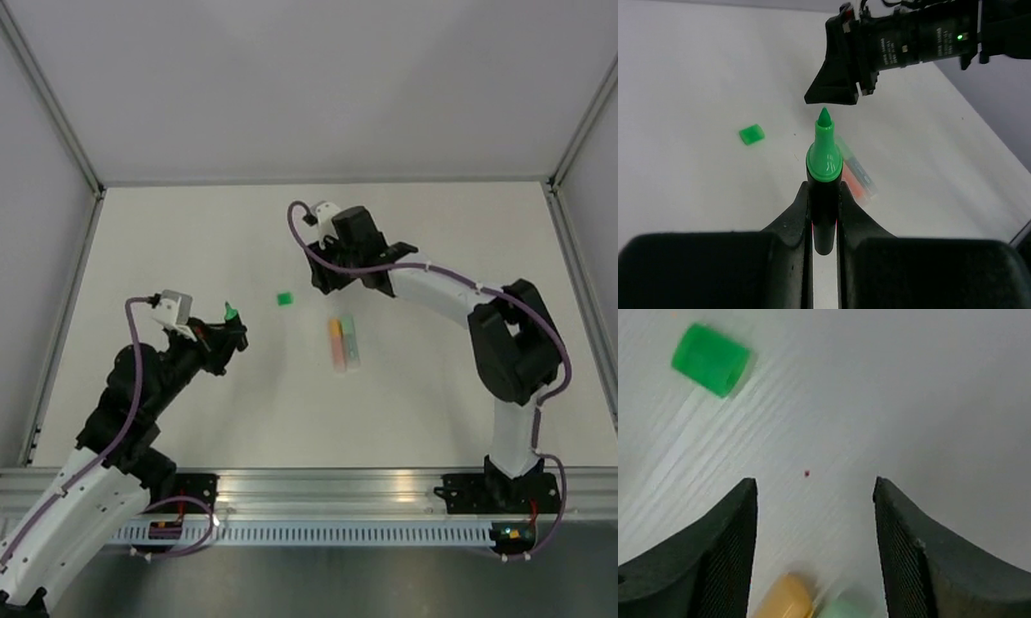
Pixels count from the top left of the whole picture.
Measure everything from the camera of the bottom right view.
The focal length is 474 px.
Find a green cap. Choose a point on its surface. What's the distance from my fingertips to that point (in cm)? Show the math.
Where the fingertips would meet: pixel (813, 492), depth: about 14.9 cm
Green cap: pixel (711, 360), depth: about 22.5 cm
Ahead = object depth - fingertip depth = 22.5 - 14.9 = 7.6 cm
Right of the fingertips: about -5.0 cm
Down from the fingertips: about -5.2 cm
Distance = sqrt(ahead^2 + right^2 + down^2) = sqrt(7.6^2 + (-5.0)^2 + (-5.2)^2) = 10.5 cm
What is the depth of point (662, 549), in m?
0.09
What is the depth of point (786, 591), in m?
0.23
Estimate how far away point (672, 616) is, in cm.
6.3
